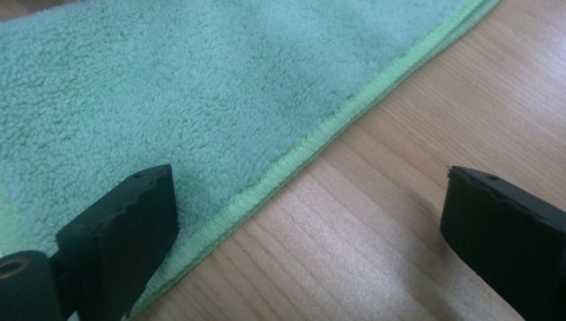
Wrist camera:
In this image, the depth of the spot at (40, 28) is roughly 11 cm.
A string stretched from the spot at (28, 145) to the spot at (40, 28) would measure 5 cm.
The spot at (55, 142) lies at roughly 9 cm from the camera.
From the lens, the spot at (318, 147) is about 11 cm away.
